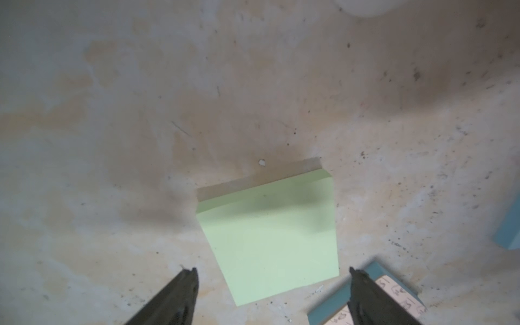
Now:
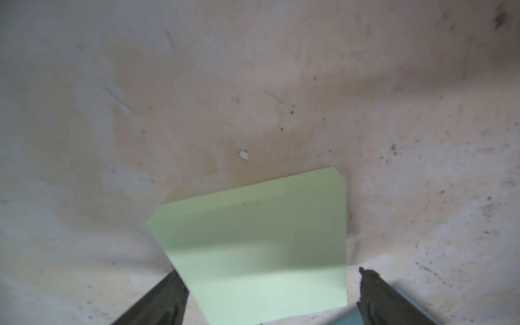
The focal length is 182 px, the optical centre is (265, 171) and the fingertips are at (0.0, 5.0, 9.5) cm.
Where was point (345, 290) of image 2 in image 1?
[337, 266]
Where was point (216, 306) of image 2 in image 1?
[240, 280]
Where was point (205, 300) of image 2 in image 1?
[232, 277]
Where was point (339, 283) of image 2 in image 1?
[332, 259]
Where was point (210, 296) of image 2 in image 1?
[236, 273]
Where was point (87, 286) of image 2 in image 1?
[132, 274]
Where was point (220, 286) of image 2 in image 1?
[244, 261]
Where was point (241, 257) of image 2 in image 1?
[261, 236]
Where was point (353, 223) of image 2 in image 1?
[340, 210]
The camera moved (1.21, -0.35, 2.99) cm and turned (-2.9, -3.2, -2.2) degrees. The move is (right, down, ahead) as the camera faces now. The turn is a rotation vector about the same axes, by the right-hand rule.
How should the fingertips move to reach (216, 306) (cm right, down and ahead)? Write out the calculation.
Same point in image 1: (240, 280)
Lens distortion: small
Corrected for the turn = (240, 280) rotated by (2.9, 3.2, 2.2) degrees = (247, 266)
Parallax in y = 266 - 306 = -40 px
Pixels from centre = 266 - 171 = 95 px
Depth = (focal length * move down - pixels from centre * move ahead) / parallax = (182 * (-0.35) - 95 * 2.99) / (-40) = (-63.7 - 284.05) / (-40) = -347.75 / (-40) = 8.7 cm
Right of the camera ≈ -2.4 cm
Down from the camera ≈ 6.1 cm
From the fingertips = (right, down, depth) - fingertips = (-2.4, 6.1, 8.7) - (0.0, 5.0, 9.5) = (-2.4, 1.1, -0.8) cm
Would closing now pinch that exact spot? maybe
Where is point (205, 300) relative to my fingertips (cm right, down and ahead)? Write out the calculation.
Same point in image 1: (232, 277)
Lens distortion: small
Corrected for the turn = (232, 277) rotated by (2.9, 3.2, 2.2) degrees = (239, 263)
Parallax in y = 263 - 300 = -37 px
Pixels from centre = 263 - 171 = 92 px
Depth = (focal length * move down - pixels from centre * move ahead) / parallax = (182 * (-0.35) - 92 * 2.99) / (-37) = (-63.7 - 275.08) / (-37) = -338.78 / (-37) = 9.2 cm
Right of the camera ≈ -3.0 cm
Down from the camera ≈ 6.1 cm
From the fingertips = (right, down, depth) - fingertips = (-3.0, 6.1, 9.2) - (0.0, 5.0, 9.5) = (-3.0, 1.1, -0.3) cm
Would closing now pinch that exact spot? maybe
